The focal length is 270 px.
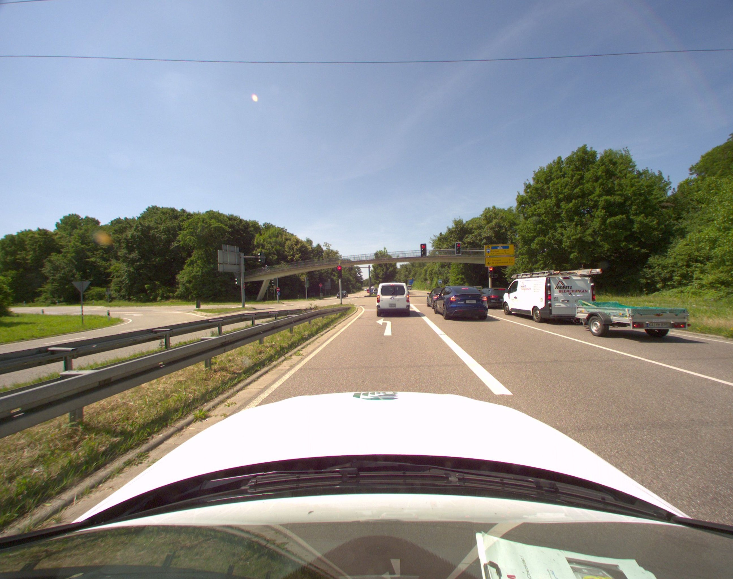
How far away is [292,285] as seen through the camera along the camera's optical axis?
63.2 m

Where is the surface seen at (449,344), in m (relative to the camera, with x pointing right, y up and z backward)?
(2.08, -1.49, -7.32)

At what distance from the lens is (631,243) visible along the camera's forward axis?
2258 centimetres

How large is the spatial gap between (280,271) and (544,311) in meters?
49.9

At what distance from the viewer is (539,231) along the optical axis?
27524 millimetres

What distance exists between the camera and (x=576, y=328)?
9.63m

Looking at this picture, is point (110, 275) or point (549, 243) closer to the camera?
point (549, 243)

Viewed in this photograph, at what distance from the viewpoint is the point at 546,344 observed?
7117mm

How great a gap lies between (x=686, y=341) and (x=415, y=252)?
3687cm

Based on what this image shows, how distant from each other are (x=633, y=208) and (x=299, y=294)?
58.2 m

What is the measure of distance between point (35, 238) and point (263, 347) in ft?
313

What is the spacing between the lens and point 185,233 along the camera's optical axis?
5156 centimetres

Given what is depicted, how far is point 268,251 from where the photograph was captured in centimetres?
6158

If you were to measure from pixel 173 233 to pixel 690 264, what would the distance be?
77.4 meters

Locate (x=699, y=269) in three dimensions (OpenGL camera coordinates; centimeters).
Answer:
(2253, 126, -1885)

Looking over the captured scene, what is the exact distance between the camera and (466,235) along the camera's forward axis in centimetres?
4418

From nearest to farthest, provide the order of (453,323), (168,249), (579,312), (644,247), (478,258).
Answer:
(579,312) → (453,323) → (644,247) → (478,258) → (168,249)

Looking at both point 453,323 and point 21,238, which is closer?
point 453,323

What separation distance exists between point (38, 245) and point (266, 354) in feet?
312

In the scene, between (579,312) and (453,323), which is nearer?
(579,312)

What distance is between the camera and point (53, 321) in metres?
19.7

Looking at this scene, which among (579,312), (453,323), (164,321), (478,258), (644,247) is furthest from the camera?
(478,258)

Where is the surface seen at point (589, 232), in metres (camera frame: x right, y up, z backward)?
(18.15, 4.52, -22.84)
